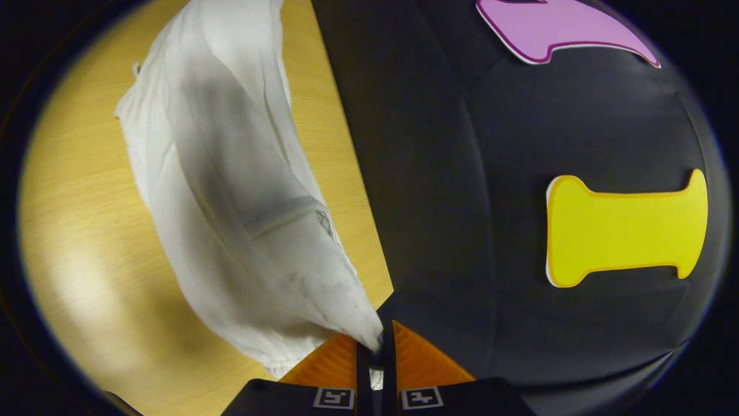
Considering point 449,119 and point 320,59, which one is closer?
point 449,119

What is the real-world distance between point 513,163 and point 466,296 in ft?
0.759

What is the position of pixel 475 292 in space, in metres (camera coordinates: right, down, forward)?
(0.157, 0.139, 0.309)

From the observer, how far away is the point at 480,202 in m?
0.275

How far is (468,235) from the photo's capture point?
301 mm

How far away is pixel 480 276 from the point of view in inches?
11.64

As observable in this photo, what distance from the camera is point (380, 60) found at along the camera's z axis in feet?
1.042

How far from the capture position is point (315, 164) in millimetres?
361

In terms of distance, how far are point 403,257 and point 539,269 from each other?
0.794ft

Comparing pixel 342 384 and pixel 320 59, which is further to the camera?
pixel 320 59

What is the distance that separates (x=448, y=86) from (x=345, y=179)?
242mm

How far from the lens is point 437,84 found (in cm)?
26.7

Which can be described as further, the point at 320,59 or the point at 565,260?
the point at 320,59

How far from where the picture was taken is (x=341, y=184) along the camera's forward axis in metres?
0.401

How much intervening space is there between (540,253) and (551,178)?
9.8cm

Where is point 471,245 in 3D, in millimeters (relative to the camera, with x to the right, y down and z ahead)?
(139, 56, 300)

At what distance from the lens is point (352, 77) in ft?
1.236

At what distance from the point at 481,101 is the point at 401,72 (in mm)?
136

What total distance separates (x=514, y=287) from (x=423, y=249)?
0.535 feet

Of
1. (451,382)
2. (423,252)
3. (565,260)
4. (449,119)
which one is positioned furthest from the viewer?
(423,252)

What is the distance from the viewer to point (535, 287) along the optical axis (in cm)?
22.8

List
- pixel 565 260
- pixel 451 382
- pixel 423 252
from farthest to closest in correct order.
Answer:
pixel 423 252 > pixel 565 260 > pixel 451 382

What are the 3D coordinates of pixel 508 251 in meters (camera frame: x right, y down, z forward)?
(0.172, 0.058, 0.255)
